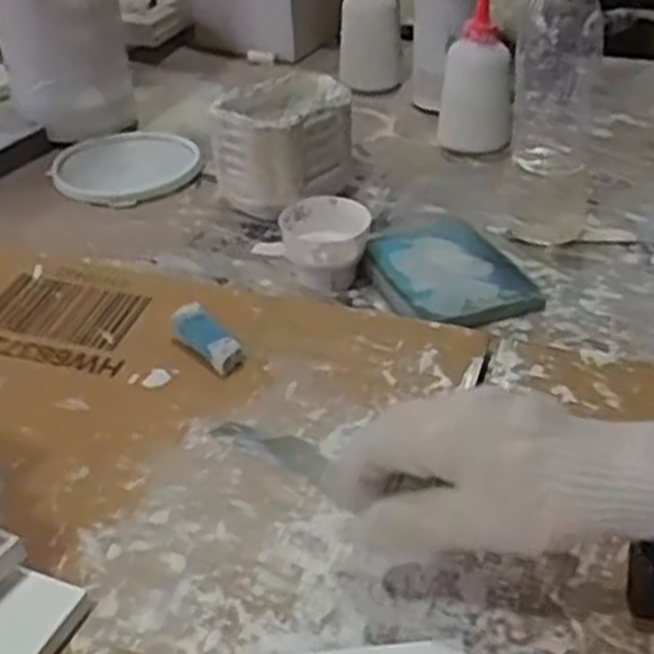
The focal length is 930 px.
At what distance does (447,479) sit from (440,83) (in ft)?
1.97

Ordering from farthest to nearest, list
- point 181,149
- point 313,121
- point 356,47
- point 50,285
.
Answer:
point 356,47, point 181,149, point 313,121, point 50,285

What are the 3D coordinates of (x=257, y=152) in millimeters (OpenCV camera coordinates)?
(-52, -132, 710)

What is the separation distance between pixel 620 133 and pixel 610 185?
0.365 feet

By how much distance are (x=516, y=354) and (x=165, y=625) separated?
26.9 centimetres

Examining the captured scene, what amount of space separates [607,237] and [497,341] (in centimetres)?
18.1

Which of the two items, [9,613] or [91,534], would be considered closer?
[9,613]

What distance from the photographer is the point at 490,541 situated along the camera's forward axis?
1.265 feet

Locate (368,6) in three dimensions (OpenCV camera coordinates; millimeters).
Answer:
(41, -316, 923)

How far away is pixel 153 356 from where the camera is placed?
59.2 centimetres

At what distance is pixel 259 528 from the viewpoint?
1.573 feet

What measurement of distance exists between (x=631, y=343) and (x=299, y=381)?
22.6 cm

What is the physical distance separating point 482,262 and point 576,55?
16.9cm

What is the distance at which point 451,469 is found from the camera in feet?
1.27

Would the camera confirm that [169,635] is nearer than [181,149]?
Yes

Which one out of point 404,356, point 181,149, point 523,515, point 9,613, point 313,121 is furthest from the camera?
point 181,149

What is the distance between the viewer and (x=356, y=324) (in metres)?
0.61

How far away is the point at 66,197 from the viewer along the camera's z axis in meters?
0.79

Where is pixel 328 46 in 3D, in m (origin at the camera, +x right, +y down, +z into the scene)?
(0.002, -0.308, 1.030)

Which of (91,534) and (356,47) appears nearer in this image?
(91,534)

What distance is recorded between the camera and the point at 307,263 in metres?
0.65

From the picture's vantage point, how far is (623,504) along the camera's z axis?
36.7cm

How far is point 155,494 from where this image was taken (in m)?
0.50
